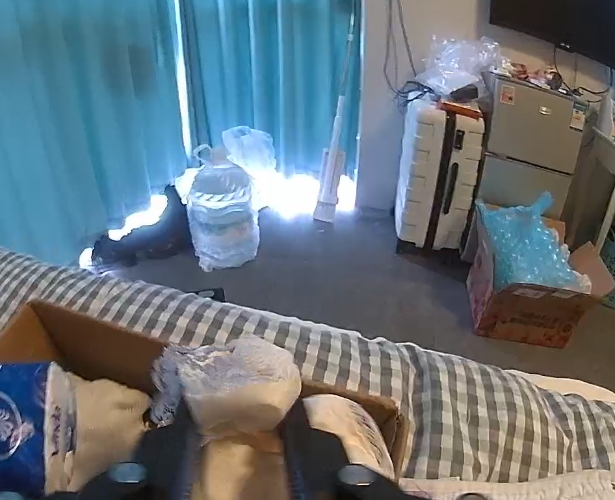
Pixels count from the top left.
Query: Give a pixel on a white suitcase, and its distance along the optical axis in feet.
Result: (437, 176), 4.7 ft
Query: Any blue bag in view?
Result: yes
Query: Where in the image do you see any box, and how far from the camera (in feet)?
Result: (86, 339), 0.7 ft
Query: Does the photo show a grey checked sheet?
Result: yes
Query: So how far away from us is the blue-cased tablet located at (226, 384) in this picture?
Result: I can't tell, because I don't see any blue-cased tablet.
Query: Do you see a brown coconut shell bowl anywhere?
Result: no
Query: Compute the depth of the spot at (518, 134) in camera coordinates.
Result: 4.3 ft
